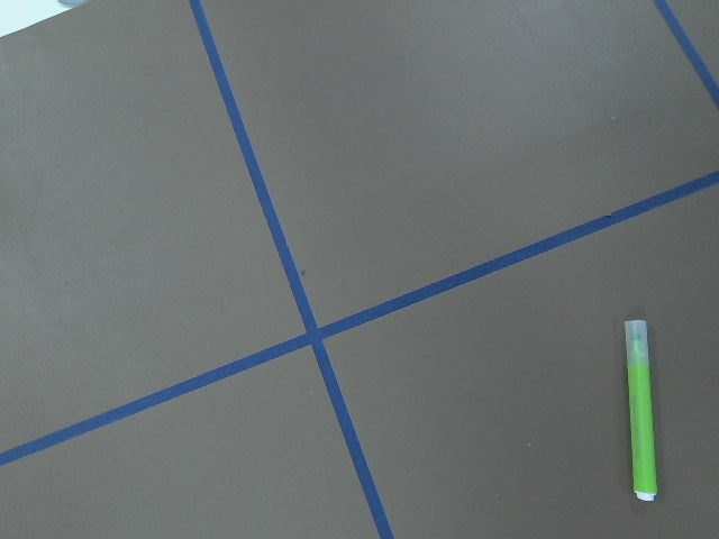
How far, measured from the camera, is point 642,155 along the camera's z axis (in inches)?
17.71

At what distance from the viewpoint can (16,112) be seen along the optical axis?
1.671 ft

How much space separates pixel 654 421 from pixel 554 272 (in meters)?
0.14

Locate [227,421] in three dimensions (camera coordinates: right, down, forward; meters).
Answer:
(-0.110, 0.125, 0.434)

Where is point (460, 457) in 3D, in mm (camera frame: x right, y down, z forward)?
(80, 147, 413)

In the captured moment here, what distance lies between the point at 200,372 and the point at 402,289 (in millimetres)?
186

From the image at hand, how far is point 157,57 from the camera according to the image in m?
0.51

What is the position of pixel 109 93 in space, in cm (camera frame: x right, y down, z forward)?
(-24.2, -17.3, 50.5)

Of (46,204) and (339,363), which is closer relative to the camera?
(339,363)

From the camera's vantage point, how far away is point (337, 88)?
48.6 cm

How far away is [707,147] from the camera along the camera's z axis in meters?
0.45

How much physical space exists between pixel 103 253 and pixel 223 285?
117mm

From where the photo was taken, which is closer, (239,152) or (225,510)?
(225,510)

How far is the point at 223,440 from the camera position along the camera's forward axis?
1.414 ft

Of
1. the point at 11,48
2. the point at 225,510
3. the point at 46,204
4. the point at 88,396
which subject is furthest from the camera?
the point at 11,48

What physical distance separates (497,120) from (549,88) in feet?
0.19

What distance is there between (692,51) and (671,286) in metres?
0.22

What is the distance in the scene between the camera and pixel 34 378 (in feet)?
1.49

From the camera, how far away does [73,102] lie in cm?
50.6

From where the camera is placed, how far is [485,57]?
0.48 m

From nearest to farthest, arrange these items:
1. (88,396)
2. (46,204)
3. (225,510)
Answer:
(225,510), (88,396), (46,204)

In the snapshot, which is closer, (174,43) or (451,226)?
(451,226)

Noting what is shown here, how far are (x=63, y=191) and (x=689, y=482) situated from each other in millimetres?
586
